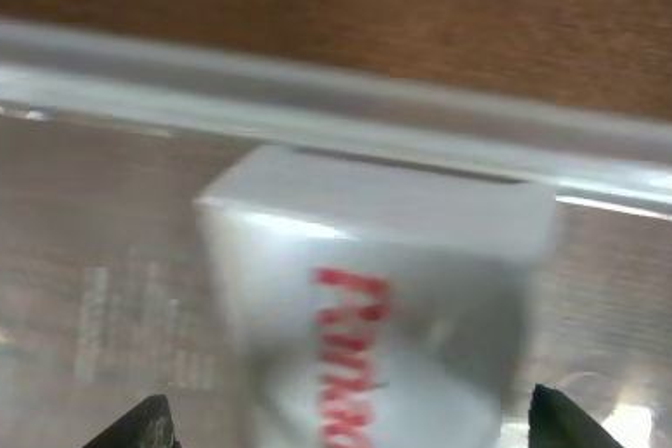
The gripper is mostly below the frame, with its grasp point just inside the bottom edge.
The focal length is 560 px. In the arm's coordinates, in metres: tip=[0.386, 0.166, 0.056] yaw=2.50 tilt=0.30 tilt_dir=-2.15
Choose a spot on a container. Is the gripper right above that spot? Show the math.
Container: at (6, 147)
Going straight down, the gripper lands at: (334, 314)
Gap right in the image ≈ -0.093 m
Gap up in the image ≈ 0.047 m
Image right, in the arm's axes = (cos(yaw), sin(yaw)) = (cos(2.50), sin(2.50)) = (-0.801, 0.598)
Image up, in the arm's axes = (-sin(yaw), cos(yaw)) = (-0.598, -0.801)
Move = gap right * image right + gap up * image up = -0.093 * (-0.801, 0.598) + 0.047 * (-0.598, -0.801) = (0.046, -0.093) m
New position = tip + move = (0.386, 0.166) + (0.046, -0.093) = (0.432, 0.073) m
Length of the move = sqrt(0.046^2 + (-0.093)^2) = 0.104 m
Lined up (within 0.02 m)? 0.104 >= 0.02, so no
